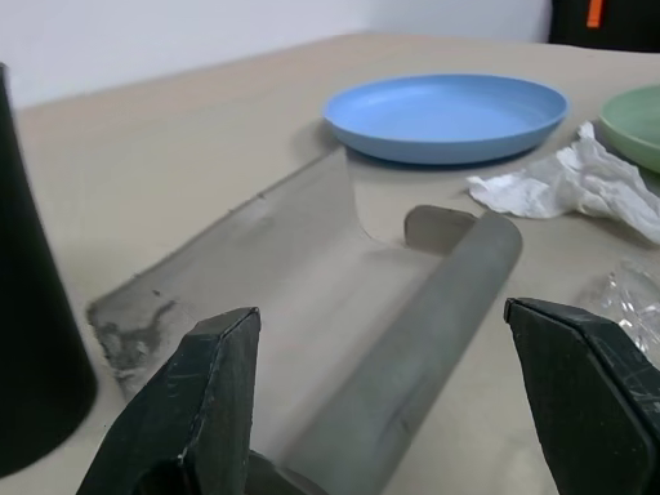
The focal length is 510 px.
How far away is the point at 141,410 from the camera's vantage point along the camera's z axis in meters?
0.066

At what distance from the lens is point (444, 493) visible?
0.487 ft

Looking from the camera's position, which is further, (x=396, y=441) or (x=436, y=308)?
(x=436, y=308)

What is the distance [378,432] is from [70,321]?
0.118 metres

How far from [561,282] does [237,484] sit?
196 millimetres

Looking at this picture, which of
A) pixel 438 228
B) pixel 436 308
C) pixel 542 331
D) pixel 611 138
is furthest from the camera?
pixel 611 138

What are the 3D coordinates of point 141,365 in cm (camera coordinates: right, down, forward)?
(-6.2, 3.9, 16.6)

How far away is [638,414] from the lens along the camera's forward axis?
6.2 centimetres

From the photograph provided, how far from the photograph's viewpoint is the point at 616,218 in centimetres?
26.7

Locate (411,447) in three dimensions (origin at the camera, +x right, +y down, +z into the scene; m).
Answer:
(0.027, 0.065, 0.162)

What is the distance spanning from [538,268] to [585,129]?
0.116 m

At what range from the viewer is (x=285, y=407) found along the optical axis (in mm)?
180

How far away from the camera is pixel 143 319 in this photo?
166mm

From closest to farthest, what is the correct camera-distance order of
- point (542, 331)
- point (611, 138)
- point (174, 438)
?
point (174, 438), point (542, 331), point (611, 138)

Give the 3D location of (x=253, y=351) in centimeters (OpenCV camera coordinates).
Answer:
(-1.6, 2.2, 10.6)

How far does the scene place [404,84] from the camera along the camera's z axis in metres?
0.495

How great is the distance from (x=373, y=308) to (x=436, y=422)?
0.211ft

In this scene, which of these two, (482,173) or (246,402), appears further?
(482,173)

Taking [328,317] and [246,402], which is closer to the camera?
[246,402]

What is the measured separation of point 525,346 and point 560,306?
0.038 ft

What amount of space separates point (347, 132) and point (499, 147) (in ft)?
0.355

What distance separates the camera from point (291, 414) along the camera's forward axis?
0.177m

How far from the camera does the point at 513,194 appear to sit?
30.4cm
